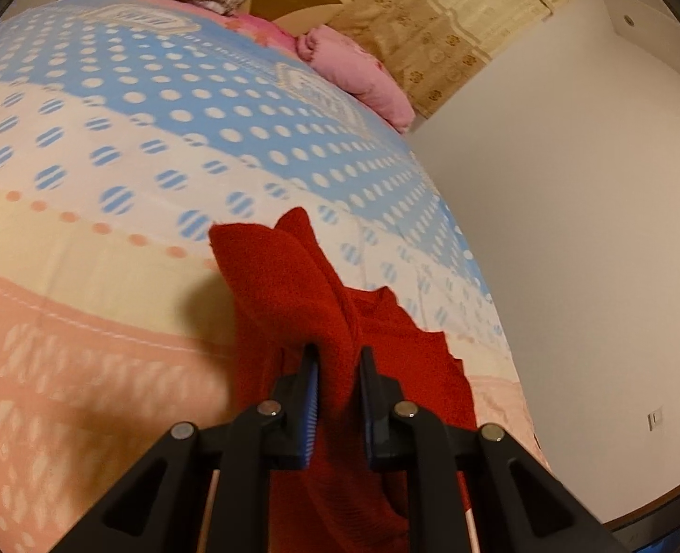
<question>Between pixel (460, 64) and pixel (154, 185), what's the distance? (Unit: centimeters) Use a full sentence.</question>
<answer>A straight line from pixel (460, 64) to pixel (154, 185) would be 176.6 cm long.</answer>
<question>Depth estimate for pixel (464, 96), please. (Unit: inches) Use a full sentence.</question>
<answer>Pixel (464, 96) appears at a camera distance of 56.4 in.</answer>
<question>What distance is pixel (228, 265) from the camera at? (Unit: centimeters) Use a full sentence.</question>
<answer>From the viewpoint of this photo, pixel (228, 265) is 12.7 cm away.</answer>
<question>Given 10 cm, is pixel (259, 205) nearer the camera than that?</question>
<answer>no</answer>
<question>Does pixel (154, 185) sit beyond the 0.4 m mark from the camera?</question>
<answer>no</answer>
